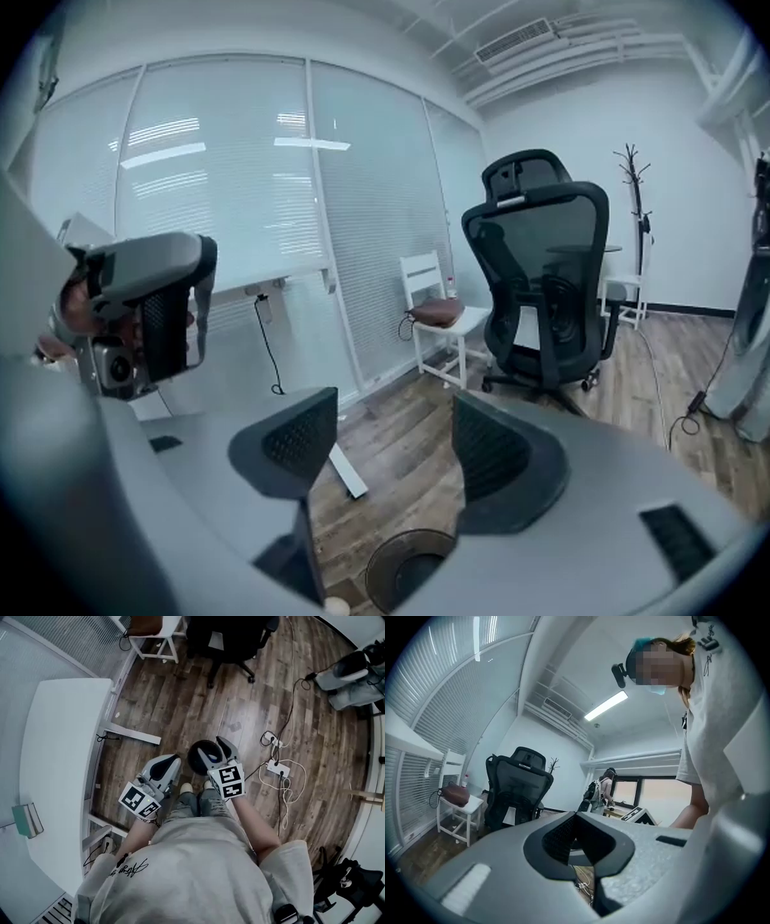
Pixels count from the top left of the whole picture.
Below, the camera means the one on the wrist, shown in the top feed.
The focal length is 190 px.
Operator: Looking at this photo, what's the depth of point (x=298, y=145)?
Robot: 83.8 cm
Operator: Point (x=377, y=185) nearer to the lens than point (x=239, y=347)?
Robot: no
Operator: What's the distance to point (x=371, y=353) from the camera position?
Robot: 128.9 cm
